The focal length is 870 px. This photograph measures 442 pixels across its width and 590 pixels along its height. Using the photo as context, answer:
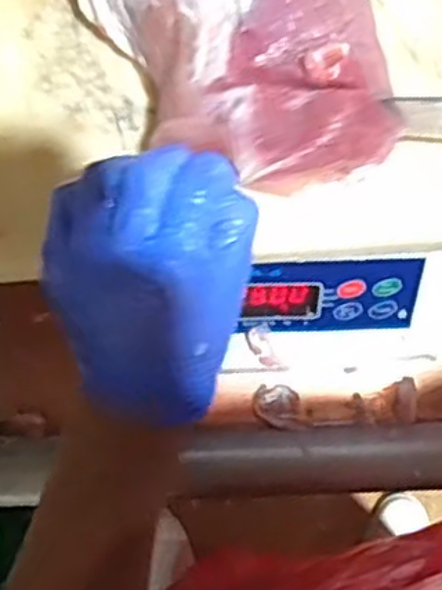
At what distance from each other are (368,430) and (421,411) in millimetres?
39

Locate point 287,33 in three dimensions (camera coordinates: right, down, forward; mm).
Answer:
(31, -121, 399)

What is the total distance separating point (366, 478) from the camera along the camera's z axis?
56.2 cm

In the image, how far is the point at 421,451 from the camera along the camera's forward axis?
57.2 cm

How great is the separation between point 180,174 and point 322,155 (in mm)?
75

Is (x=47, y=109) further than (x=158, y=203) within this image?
Yes

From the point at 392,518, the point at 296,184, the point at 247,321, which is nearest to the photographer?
the point at 296,184

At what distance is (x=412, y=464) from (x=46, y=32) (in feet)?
1.146

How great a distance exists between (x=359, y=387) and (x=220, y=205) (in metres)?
0.277

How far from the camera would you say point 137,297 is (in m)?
0.355

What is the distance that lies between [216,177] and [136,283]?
0.058 meters

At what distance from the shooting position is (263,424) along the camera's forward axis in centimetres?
59.8

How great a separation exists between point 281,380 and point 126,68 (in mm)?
248

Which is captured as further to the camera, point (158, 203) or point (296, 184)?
point (296, 184)

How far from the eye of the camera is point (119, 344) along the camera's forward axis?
1.247 feet

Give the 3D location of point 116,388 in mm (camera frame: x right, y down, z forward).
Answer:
(-47, 42, 397)

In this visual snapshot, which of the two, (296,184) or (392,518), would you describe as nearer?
(296,184)

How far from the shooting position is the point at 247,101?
404 millimetres

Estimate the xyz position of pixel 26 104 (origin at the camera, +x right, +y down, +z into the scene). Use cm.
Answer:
(-10.4, -10.2, 46.3)

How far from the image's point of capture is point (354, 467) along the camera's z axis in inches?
22.06

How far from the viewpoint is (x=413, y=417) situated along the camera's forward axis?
59.7 cm

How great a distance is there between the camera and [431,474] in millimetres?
570

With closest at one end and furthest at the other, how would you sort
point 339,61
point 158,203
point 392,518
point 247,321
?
1. point 158,203
2. point 339,61
3. point 247,321
4. point 392,518
